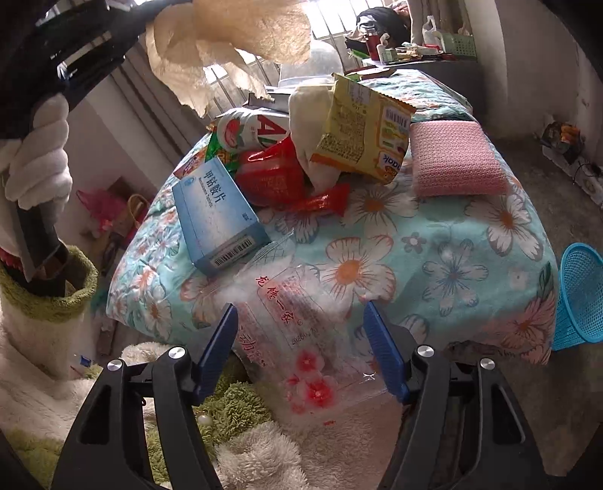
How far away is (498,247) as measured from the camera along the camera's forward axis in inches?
4.63

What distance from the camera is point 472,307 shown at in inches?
4.55

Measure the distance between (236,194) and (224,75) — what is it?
96.80 inches

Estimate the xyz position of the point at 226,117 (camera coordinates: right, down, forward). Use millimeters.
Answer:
(-96, -172, 258)

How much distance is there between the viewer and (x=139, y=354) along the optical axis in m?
0.205

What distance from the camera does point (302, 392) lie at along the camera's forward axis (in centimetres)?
15.5

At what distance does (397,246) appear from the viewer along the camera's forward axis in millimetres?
153

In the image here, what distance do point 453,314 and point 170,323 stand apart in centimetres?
25.6

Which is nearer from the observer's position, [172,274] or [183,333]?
[183,333]

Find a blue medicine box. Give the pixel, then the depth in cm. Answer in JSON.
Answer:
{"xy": [219, 215], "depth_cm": 20.6}

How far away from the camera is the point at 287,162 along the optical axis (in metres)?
0.210

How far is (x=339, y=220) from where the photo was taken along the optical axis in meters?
0.196

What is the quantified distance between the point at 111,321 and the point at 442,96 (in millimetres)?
1691

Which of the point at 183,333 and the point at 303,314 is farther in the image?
the point at 183,333

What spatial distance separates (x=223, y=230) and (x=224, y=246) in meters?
0.014

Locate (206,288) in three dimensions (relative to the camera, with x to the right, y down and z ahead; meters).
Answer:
(-0.085, 0.036, 0.198)

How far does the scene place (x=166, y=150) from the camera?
1.269 meters
